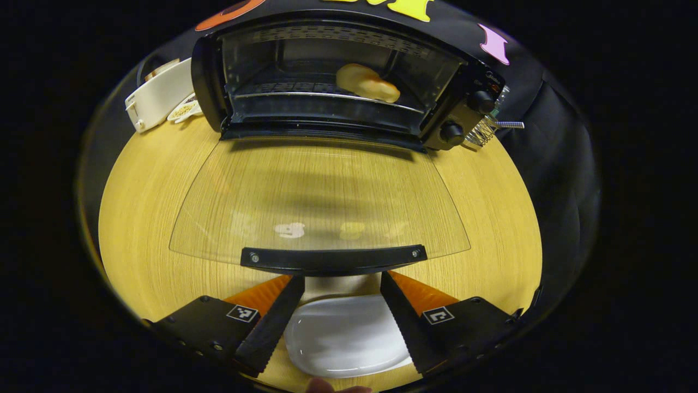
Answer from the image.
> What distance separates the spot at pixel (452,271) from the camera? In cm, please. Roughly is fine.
16 cm
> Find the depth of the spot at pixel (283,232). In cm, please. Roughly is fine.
15 cm
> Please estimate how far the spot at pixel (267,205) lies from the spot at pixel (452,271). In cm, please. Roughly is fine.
22 cm
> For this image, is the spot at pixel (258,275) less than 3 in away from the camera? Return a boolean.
false
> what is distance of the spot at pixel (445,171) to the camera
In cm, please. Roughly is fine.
23 cm
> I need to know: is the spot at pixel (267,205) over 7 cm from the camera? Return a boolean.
true
